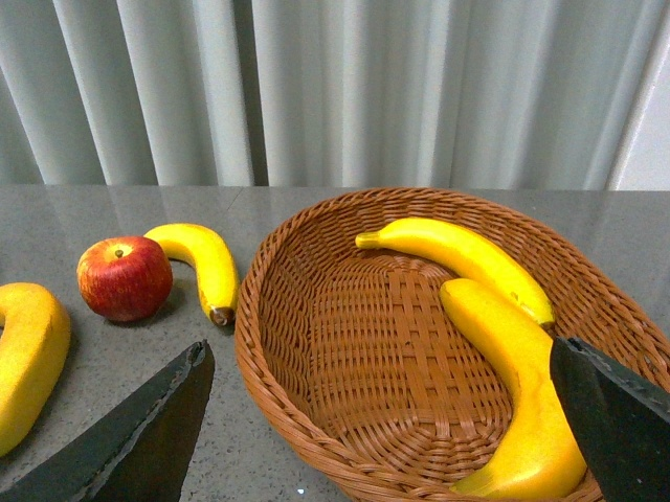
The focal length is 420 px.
Measuring the gap starting at the gripper and ending at the apple near (124, 272), which direction would the ruler point, from the camera's view, right or left?
left

If this photo were flipped vertically, would the apple near (124, 272) appear on the left or right side of the gripper?
left

